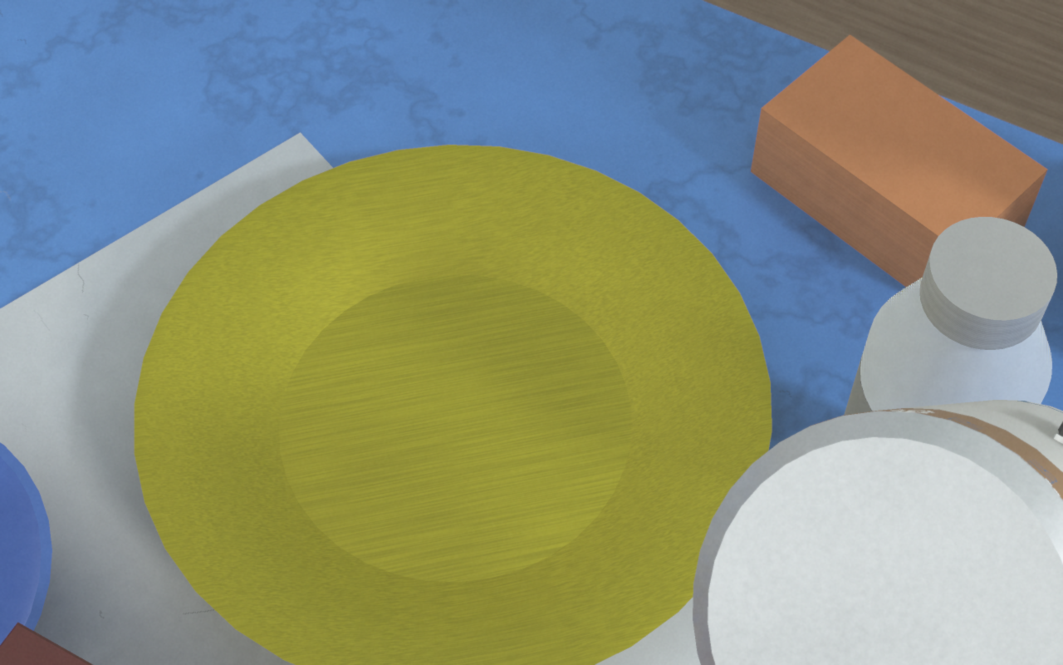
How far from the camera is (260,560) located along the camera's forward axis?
49.3 cm

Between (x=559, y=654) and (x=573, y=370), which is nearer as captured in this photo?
(x=559, y=654)

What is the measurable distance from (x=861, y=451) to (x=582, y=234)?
11.41 inches

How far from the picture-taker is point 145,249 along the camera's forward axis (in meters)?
0.567

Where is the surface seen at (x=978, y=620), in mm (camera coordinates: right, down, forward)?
(68, 44, 263)

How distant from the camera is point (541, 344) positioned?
1.779 ft

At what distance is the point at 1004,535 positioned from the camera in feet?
0.858

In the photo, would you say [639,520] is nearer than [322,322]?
Yes

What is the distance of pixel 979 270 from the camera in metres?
0.409

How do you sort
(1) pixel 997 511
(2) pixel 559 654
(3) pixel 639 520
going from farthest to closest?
(3) pixel 639 520 → (2) pixel 559 654 → (1) pixel 997 511

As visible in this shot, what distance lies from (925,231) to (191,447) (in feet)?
0.766

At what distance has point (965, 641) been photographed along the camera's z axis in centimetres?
26.4

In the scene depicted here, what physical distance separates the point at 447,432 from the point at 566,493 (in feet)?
0.137

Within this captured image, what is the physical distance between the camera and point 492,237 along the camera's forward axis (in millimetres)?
558

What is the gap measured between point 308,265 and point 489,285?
5.8 centimetres

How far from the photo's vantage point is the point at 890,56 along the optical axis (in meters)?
1.496

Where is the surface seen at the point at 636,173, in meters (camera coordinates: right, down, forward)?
(0.036, -0.054, 0.585)
